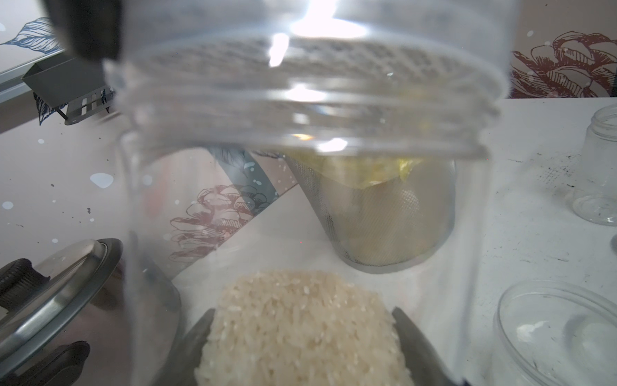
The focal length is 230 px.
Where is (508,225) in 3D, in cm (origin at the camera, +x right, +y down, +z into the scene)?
(27.2, 4.1, 32.6)

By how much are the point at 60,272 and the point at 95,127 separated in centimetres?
26.4

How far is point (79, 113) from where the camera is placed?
30.2 centimetres

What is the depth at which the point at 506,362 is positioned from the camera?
0.750 feet

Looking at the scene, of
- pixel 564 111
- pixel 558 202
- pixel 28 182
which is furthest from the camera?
pixel 564 111

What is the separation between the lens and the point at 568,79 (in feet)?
1.670

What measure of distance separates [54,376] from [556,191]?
0.640 metres

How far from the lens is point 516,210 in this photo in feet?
1.113

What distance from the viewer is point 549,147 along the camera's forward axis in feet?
1.319

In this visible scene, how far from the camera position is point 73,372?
24.1 centimetres

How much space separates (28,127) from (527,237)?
30.44 inches

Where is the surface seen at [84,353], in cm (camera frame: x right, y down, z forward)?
(-25.1, 16.8, 26.0)

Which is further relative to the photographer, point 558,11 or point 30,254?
point 558,11

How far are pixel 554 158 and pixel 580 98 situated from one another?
200 millimetres

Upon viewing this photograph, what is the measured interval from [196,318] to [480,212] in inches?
15.77

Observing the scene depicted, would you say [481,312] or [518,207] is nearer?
[481,312]

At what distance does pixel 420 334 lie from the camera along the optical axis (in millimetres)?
80

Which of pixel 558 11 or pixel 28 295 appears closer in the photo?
pixel 28 295

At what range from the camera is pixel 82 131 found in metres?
0.420

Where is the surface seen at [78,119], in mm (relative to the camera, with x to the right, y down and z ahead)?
(-309, -92, 303)

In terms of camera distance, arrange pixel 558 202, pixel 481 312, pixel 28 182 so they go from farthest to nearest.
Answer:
1. pixel 28 182
2. pixel 558 202
3. pixel 481 312

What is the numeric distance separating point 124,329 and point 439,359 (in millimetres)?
381

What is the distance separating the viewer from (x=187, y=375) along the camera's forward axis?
0.215 ft
